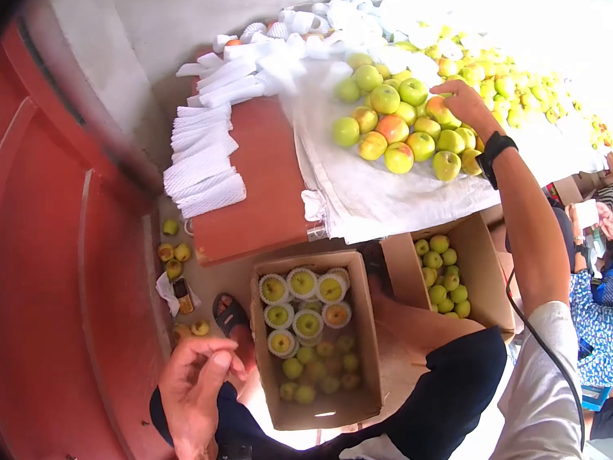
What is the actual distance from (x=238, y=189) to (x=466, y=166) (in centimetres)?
47.8

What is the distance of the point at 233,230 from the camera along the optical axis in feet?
1.42

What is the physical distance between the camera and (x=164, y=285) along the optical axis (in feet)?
2.38

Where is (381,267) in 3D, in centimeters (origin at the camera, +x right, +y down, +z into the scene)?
(23.7, 11.8, 77.1)

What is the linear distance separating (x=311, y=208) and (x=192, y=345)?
0.942 ft

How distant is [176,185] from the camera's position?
403mm

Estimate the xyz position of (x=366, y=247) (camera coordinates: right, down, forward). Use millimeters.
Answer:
(197, 57, 812)

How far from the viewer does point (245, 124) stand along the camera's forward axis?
0.53m

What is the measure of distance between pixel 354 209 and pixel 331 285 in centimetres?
29.4

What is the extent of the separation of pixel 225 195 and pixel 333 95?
1.091ft

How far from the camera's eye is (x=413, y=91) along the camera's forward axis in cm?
45.0

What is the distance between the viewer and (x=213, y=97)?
0.45m

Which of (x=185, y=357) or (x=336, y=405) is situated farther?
(x=336, y=405)

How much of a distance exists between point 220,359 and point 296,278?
0.45 metres

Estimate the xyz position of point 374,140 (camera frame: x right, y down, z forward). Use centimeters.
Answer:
(12.5, -17.0, 44.3)

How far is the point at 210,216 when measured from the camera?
442 millimetres

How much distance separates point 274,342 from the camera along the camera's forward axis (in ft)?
2.11

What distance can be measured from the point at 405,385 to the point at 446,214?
0.62 meters

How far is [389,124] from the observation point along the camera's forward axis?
18.08 inches
